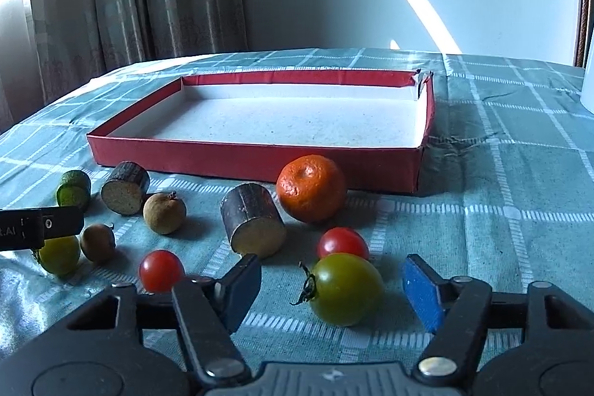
<question>Locate a shallow red box with one point. If something is missing from the image, reply n/a.</question>
<answer>[258, 162]</answer>
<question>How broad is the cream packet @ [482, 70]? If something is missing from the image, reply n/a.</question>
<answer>n/a</answer>
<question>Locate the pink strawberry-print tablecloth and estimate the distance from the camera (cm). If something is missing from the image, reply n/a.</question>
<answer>n/a</answer>
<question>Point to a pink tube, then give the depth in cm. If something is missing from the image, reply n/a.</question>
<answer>n/a</answer>
<question>green tomato visible? (Y/N)</question>
<answer>Y</answer>
<question>Can the camera see the tangerine right now? (Y/N)</question>
<answer>Y</answer>
